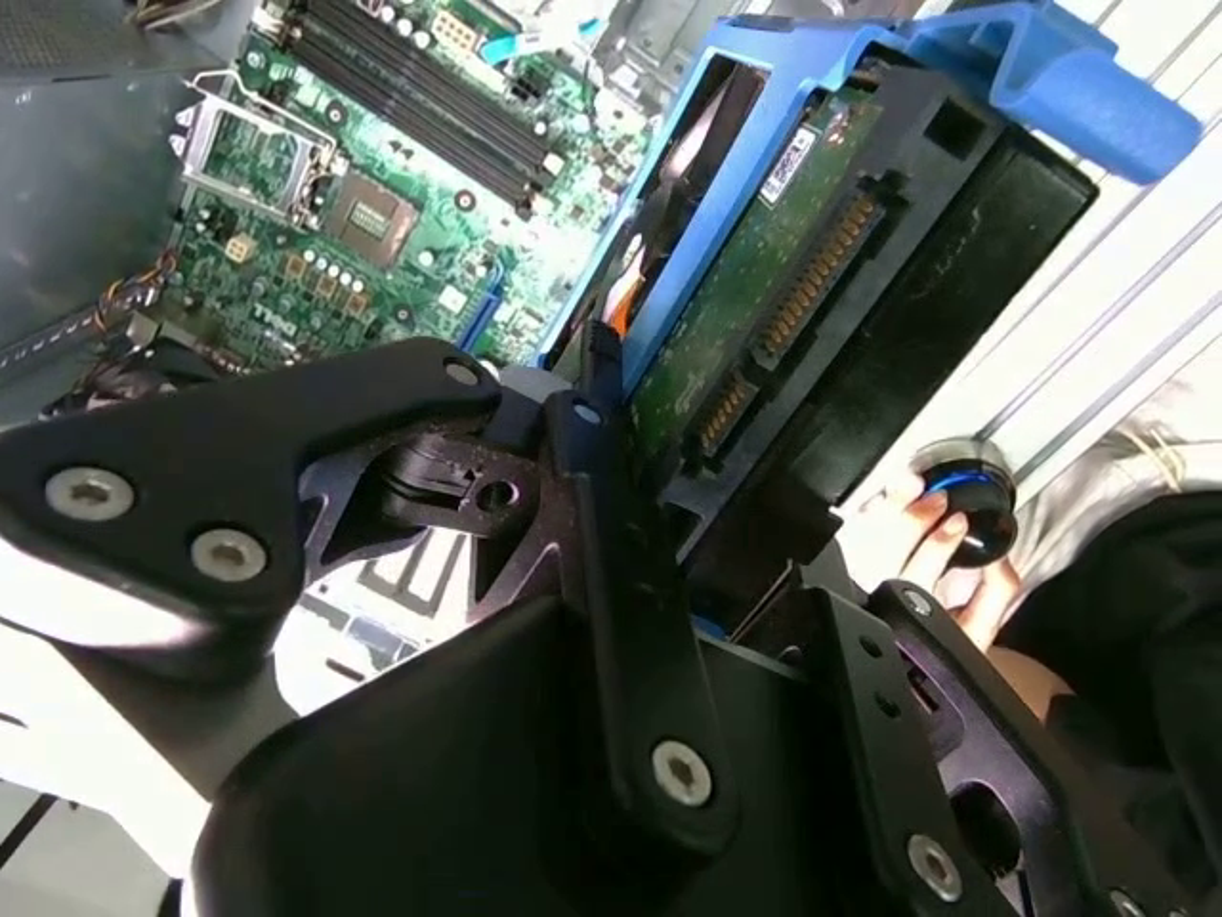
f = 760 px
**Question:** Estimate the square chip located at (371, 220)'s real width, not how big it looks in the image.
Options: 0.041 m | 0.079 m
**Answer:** 0.041 m

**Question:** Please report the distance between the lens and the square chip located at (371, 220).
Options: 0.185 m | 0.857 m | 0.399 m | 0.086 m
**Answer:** 0.399 m

